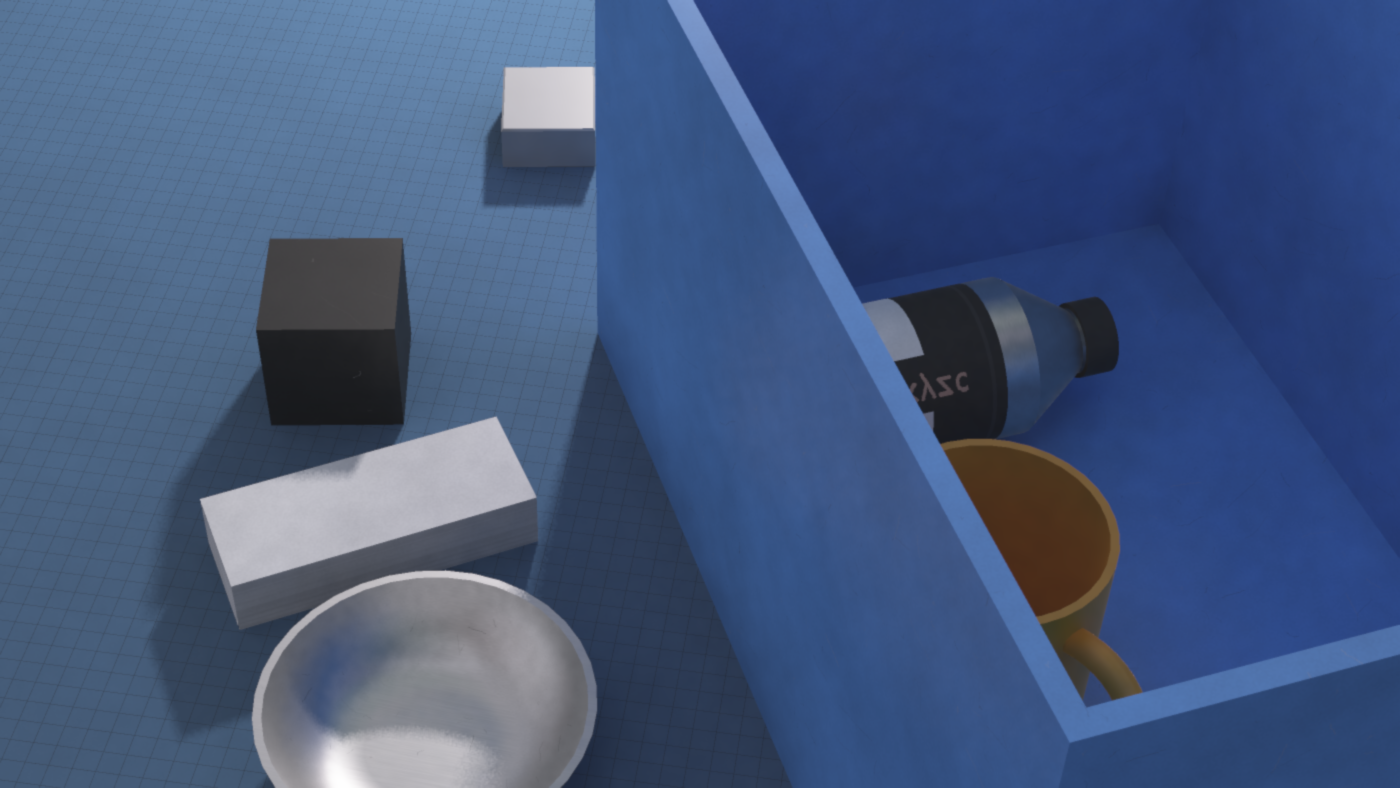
Can you tell if the block seen at (335, 331) is more than 60 centimetres away from the camera?
Yes.
Depth-wise, the spot at (446, 124) or the spot at (665, 585): which comes first?
The spot at (665, 585).
Is the spot at (1090, 142) or is the spot at (475, 733) the farther one from the camera?
The spot at (1090, 142).
the camera and the spot at (385, 617) more than 50 centimetres apart?
Yes.
Tell me how far into the scene the spot at (1399, 50) sits, measured from the camera. I need it in cm.
75.8 centimetres.
